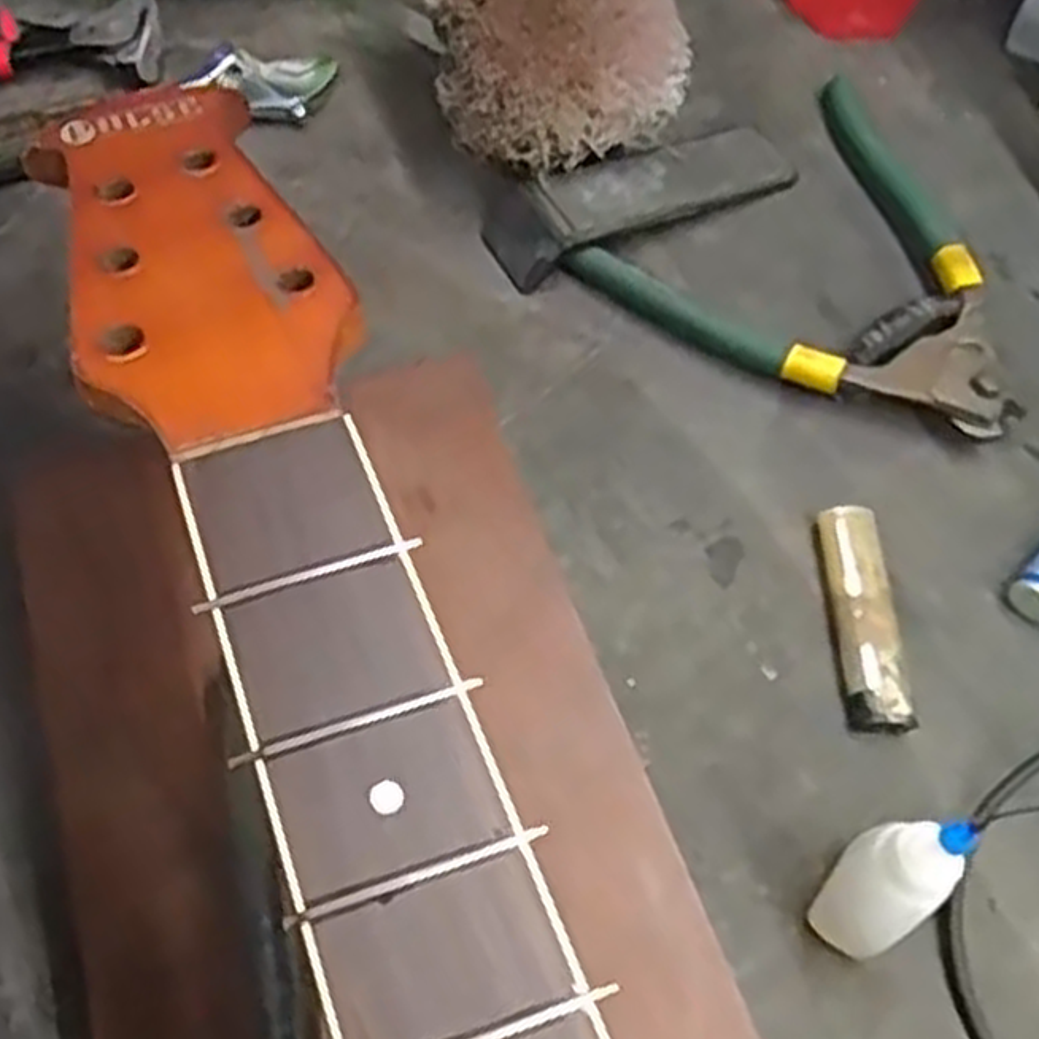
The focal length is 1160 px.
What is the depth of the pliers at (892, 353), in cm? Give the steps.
Edge pixels: (564, 261), (1019, 410)
Actual size parallel to the image plane: about 19.4 cm
Apparent size = sqrt((1019 - 564)^2 + (410 - 261)^2) = 479 px
Depth = focal length * actual size / apparent size = 1160 * 19.4 / 479 = 47.0 cm
